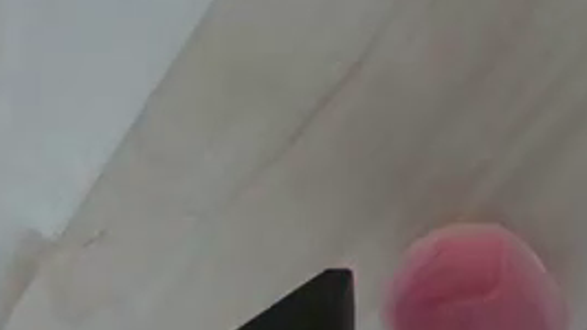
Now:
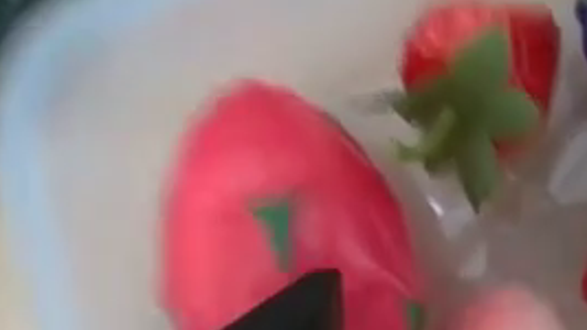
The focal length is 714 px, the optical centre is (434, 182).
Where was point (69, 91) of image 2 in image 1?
out of view
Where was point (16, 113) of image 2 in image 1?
out of view
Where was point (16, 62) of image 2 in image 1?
out of view
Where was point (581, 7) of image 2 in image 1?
out of view
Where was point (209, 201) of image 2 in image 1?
out of view
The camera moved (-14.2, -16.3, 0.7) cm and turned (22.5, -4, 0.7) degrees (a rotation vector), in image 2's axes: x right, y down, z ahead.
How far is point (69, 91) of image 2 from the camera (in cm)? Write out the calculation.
In image 1: out of view, so can't triangulate
Depth by eye ~ 12.5 cm
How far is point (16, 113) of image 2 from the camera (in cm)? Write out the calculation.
In image 1: out of view, so can't triangulate
Depth by eye ~ 12.1 cm
